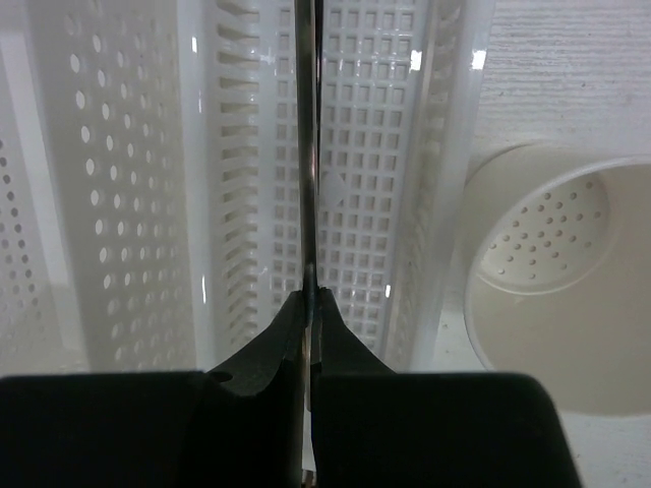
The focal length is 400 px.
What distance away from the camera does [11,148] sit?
208mm

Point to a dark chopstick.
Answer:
(306, 153)

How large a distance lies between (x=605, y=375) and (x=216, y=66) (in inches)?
6.93

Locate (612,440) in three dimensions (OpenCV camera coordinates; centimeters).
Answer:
(14.8, 10.1, 20.6)

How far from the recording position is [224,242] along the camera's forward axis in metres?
0.18

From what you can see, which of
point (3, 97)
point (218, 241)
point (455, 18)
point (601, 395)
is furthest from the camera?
point (3, 97)

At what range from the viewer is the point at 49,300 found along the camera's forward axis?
24.0 centimetres

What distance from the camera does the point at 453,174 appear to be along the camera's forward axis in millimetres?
139

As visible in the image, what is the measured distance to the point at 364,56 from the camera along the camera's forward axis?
16.7 centimetres

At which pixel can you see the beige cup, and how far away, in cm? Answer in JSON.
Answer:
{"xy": [570, 276], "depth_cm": 18.0}

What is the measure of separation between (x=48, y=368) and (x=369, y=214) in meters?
0.22

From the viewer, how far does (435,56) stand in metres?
0.16

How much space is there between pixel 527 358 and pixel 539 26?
126 millimetres

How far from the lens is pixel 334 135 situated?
0.18 metres

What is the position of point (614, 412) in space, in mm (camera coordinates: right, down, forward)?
(82, 47, 114)

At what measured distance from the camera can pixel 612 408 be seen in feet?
0.38

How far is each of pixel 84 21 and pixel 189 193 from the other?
0.228 feet

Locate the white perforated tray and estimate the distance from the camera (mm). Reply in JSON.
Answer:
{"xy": [376, 153], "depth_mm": 178}

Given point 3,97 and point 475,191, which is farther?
point 3,97

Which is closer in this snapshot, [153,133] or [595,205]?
[153,133]
